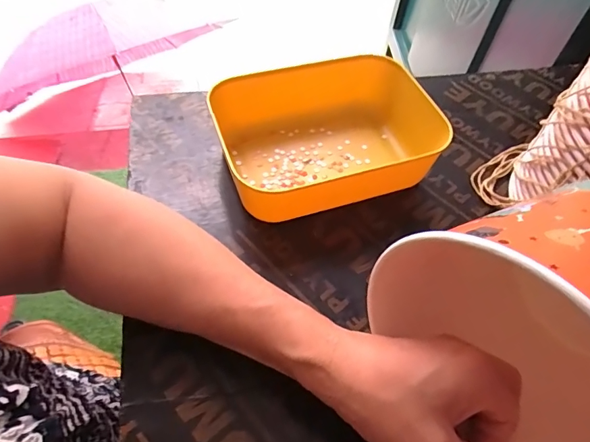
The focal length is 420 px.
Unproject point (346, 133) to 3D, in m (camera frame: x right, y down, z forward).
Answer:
(0.053, -0.091, 0.434)

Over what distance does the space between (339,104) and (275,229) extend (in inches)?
6.20

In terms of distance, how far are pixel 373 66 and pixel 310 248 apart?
0.199 meters

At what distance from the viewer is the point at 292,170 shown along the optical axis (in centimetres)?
39.6

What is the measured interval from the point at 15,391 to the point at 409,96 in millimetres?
396

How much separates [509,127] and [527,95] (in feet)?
0.236

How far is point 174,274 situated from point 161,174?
0.512 feet

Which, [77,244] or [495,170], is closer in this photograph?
[77,244]

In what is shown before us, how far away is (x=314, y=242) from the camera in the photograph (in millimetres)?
354

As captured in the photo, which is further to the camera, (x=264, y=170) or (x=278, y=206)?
(x=264, y=170)

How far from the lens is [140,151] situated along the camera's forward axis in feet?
1.309

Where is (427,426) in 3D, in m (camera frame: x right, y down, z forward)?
(0.067, 0.104, 0.211)

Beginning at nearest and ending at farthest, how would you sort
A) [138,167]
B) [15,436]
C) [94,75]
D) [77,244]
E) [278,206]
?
[15,436], [77,244], [278,206], [138,167], [94,75]

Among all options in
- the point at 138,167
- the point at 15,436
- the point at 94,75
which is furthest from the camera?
the point at 94,75

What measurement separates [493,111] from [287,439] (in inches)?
15.94

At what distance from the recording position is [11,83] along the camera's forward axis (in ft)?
4.435

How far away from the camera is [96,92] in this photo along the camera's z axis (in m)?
2.218

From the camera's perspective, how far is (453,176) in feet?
1.328

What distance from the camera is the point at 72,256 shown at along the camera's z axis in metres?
0.262

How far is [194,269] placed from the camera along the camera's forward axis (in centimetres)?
26.0

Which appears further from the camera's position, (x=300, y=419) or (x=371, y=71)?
(x=371, y=71)

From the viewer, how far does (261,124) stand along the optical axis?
1.368ft

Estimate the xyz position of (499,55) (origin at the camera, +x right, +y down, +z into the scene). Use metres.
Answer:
(0.366, -0.296, 0.753)
